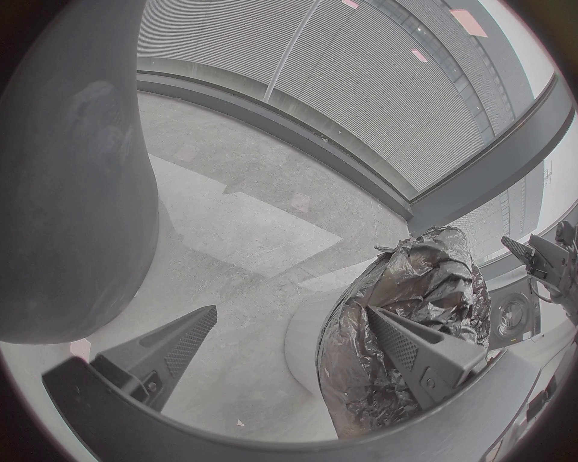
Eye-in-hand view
(1) is the camera less than 120 mm away from point x=321, y=283
Answer yes or no.
Solution: No.
(2) Is the distance from the camera to point x=243, y=98 smaller than the distance from the camera to point x=223, y=240? Answer yes or no.
Solution: No.
(3) How far away does point x=200, y=186 sit from the point where this was shot? (Unit: mm) Tell me briefly.
Solution: It's roughly 252 mm from the lens.
(4) Quick one: point x=262, y=282 or point x=350, y=187, which is farther out from the camera? Tell me briefly.
Solution: Point x=350, y=187 is more distant.
